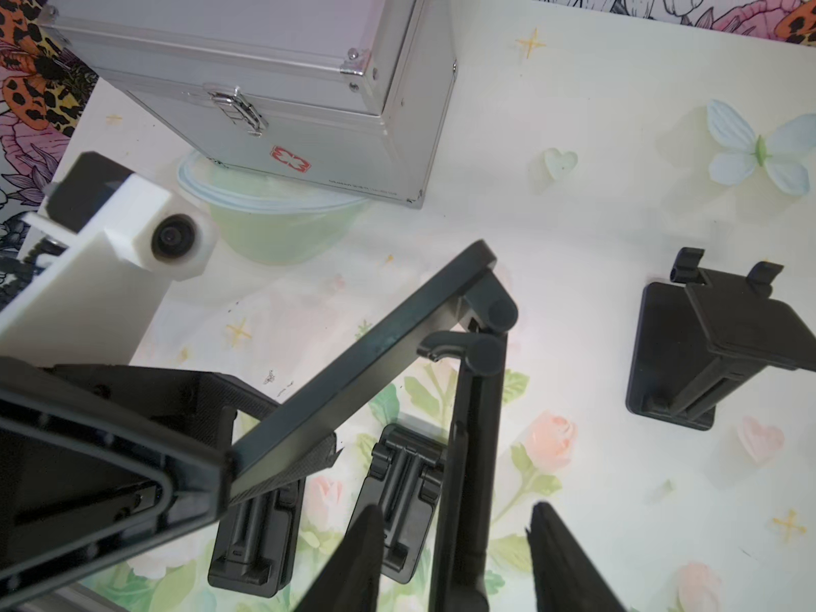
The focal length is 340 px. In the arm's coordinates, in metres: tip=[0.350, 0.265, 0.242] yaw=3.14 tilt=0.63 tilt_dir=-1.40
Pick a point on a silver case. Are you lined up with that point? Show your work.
Silver case: pixel (368, 151)
Spot straight below the gripper: (458, 515)
Offset right in the picture ≈ -0.093 m
Offset up in the picture ≈ 0.205 m
Picture right, in the arm's axes = (cos(yaw), sin(yaw)) = (cos(3.14), sin(3.14)) = (-1.000, 0.002)
Picture up, in the arm's axes = (-sin(yaw), cos(yaw)) = (-0.002, -1.000)
Move = offset right · picture right + offset up · picture up = -0.093 · (-1.000, 0.002) + 0.205 · (-0.002, -1.000) = (0.093, -0.205) m
Target = tip + move = (0.350, 0.265) + (0.093, -0.205) = (0.443, 0.060) m
Length of the move = √(0.093² + (-0.205)²) = 0.225 m
Lined up (within 0.02 m)? 0.225 ≥ 0.02, so no
